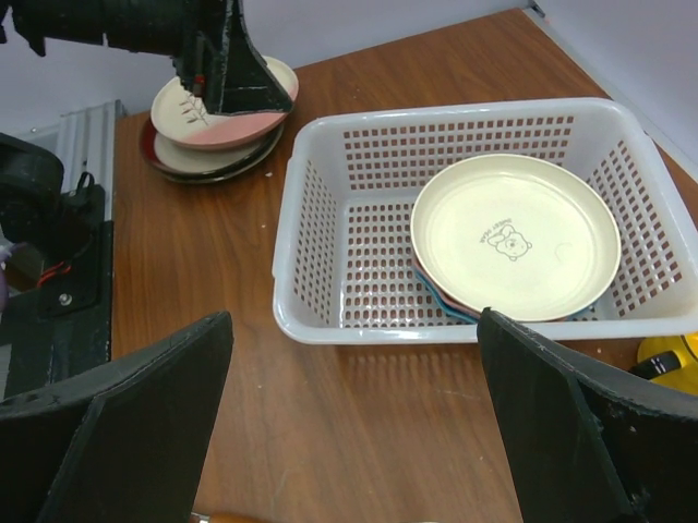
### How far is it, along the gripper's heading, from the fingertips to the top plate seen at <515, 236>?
About 22.3cm

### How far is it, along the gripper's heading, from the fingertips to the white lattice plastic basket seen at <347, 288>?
About 20.4cm

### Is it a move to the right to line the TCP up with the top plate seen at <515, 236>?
Yes

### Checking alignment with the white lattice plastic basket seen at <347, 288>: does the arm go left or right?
Left

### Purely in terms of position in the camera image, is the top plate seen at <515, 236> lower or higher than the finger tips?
Higher

